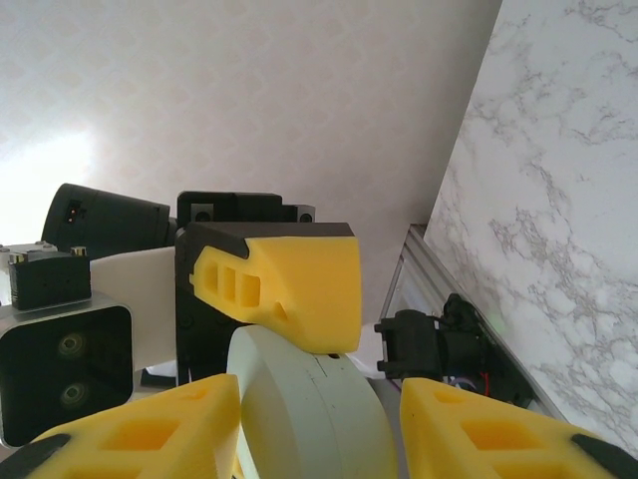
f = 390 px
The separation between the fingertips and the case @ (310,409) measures 1.5 centimeters.
